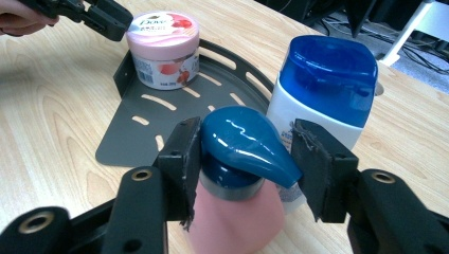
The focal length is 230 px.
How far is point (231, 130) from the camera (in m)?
0.096
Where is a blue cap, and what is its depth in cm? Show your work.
Location: (327, 75)
Opposite edges: (285, 61), (374, 90)
Size in the image = √((374 − 285)² + (90 − 61)²) = 94 px
True size ≈ 4.3 cm
Distance = focal length × true size ÷ size in the image = 230 × 4.3 ÷ 94 = 10.5 cm
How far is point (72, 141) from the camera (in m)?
0.264
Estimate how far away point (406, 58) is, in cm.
156.3
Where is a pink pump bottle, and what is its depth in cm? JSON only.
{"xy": [254, 152], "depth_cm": 9.0}
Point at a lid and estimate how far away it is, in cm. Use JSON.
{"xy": [162, 34], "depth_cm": 28.9}
